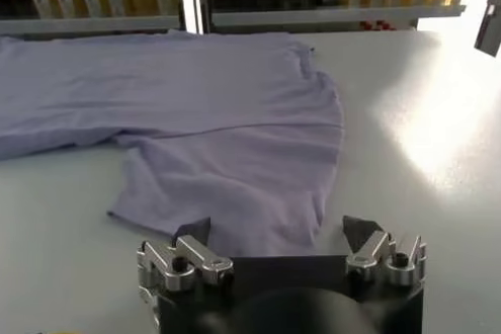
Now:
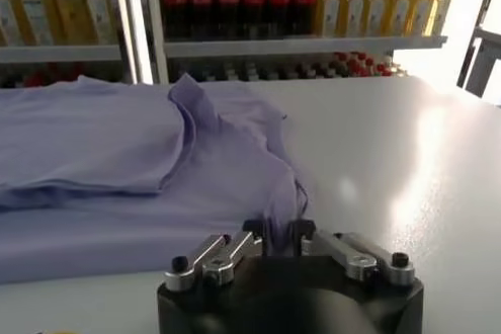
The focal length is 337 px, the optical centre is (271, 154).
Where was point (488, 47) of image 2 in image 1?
[500, 13]
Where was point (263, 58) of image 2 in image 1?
[297, 26]
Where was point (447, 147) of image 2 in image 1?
[426, 70]
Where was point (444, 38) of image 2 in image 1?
[463, 7]
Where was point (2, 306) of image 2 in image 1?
[169, 121]
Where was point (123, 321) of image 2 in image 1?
[229, 127]
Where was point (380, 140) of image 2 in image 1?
[379, 65]
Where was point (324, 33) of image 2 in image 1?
[350, 4]
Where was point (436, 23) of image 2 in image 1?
out of view
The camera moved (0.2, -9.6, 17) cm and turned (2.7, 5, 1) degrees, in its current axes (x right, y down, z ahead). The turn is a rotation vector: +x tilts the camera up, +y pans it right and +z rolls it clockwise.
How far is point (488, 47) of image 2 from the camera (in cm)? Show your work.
Match in image 1: (500, 13)
Lens distortion: small
Corrected for the turn = (500, 13) rotated by (-2.7, -5, -1) degrees = (454, 35)
Disparity in x = 454 - 488 = -34 px
Pixels from centre = 454 - 271 = 183 px
Depth = (focal length * move right - pixels from centre * move ahead) / disparity = (337 * 0.2 - 183 * 17) / (-34) = (67.4 - 3111) / (-34) = -3043.6 / (-34) = 89.5 cm
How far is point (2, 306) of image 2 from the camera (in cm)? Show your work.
Match in image 1: (169, 121)
Lens distortion: small
Corrected for the turn = (169, 121) rotated by (-2.7, -5, -1) degrees = (136, 138)
Disparity in y = 138 - 306 = -168 px
Pixels from centre = 138 - 154 = -16 px
Depth = (focal length * move down - pixels from centre * move ahead) / disparity = (337 * (-9.6) - (-16) * 17) / (-168) = (-3235.2 - (-272)) / (-168) = -2963.2 / (-168) = 17.6 cm
